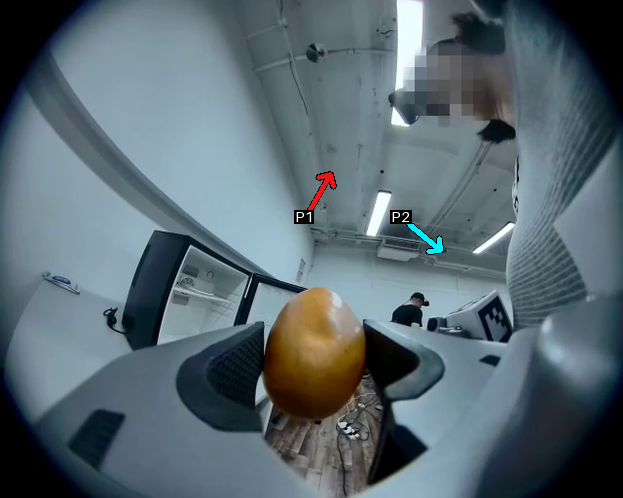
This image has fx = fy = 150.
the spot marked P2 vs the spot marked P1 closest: The spot marked P1
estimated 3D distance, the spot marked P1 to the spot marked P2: 3.1 m
